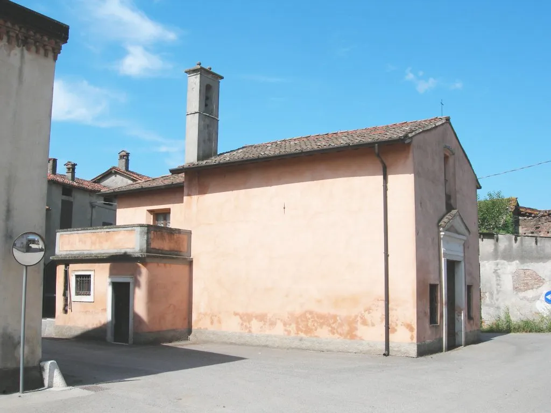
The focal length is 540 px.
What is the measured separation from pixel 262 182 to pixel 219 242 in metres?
2.48

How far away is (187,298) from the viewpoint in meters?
17.7

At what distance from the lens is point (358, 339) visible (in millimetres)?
14219

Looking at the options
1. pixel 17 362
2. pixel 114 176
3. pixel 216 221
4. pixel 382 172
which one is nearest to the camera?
pixel 17 362

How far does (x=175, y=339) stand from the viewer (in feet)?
56.0

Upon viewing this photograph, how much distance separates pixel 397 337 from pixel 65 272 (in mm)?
11205

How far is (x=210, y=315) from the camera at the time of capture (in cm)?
1716

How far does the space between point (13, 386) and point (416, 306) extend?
931 centimetres

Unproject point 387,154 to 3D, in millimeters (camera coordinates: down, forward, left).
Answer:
(-1420, 14633, -3054)

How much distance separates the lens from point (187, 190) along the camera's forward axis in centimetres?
1836

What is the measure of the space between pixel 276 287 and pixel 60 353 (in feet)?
20.1

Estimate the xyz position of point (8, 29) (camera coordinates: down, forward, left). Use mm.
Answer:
(-2926, 8828, 4400)

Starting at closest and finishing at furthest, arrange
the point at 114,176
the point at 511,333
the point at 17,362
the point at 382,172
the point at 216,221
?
the point at 17,362 → the point at 382,172 → the point at 216,221 → the point at 511,333 → the point at 114,176

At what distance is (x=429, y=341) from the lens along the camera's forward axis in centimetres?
1425

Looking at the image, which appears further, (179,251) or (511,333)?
(511,333)

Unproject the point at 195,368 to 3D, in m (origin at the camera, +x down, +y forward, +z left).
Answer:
(3.45, 11.41, 1.70)

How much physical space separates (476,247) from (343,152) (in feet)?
24.8

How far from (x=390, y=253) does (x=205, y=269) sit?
6.38 meters

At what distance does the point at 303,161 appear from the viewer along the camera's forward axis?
52.2 feet

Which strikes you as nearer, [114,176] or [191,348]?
[191,348]

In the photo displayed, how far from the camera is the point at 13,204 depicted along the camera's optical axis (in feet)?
28.6

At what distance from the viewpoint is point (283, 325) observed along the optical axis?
15.6 m

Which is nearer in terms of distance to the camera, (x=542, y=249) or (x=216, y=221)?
(x=216, y=221)
